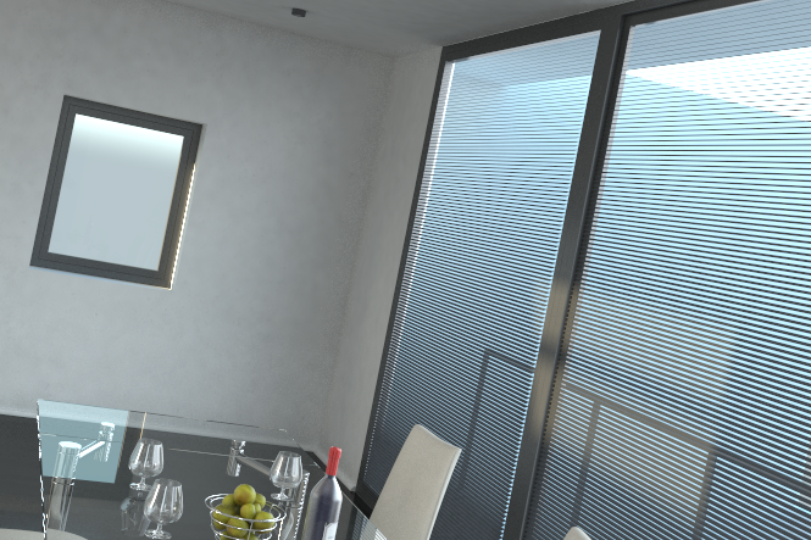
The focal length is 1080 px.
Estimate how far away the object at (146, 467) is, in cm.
307.5
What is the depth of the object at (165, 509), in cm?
269.6
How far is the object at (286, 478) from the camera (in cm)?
325.4
